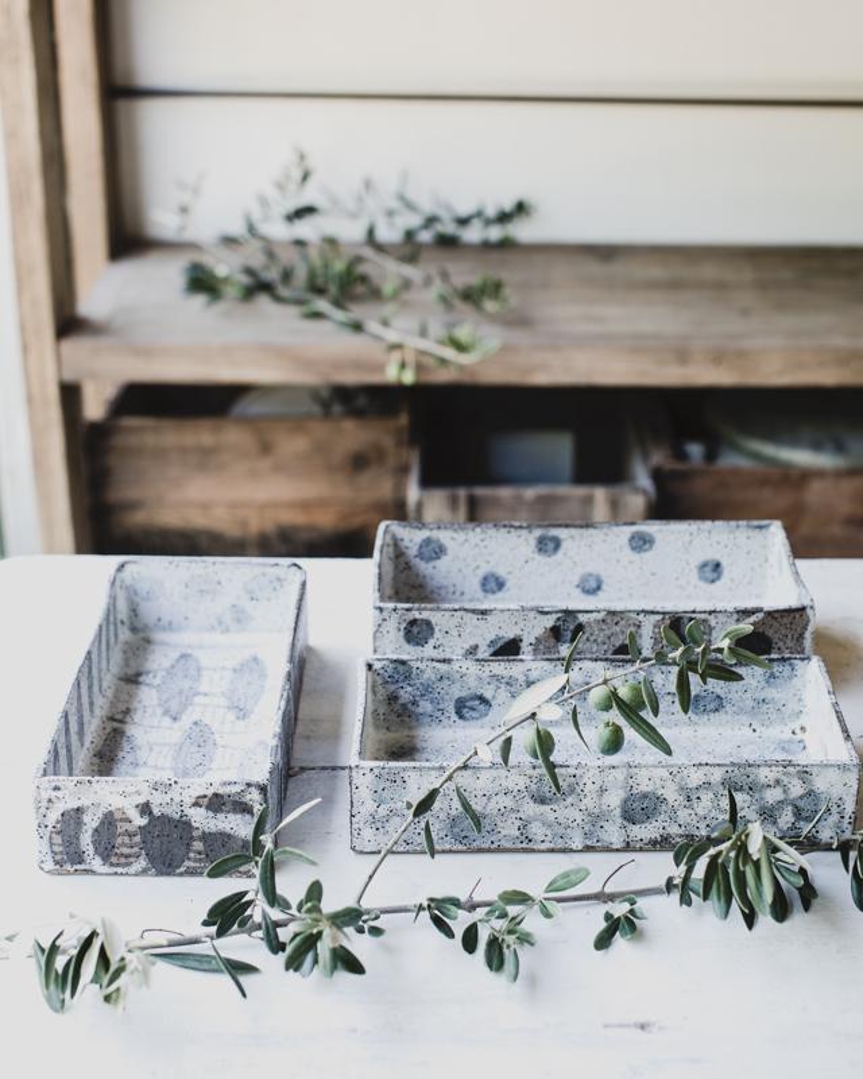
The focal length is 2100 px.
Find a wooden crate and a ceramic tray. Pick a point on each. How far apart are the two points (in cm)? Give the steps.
Wooden crate: at (244, 484), depth ≈ 231.4 cm
Ceramic tray: at (581, 586), depth ≈ 156.6 cm
Difference across the image ≈ 33.2 cm
Depth difference = 231.4 − 156.6 = 74.8 cm
Total distance = √(difference across the image² + depth difference²) = √(33.2² + 74.8²) = 81.8 cm
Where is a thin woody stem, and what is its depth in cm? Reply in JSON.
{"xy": [386, 913], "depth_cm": 125.8}
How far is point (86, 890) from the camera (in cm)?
127.7
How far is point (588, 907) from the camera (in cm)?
126.9
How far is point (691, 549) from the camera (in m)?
1.557
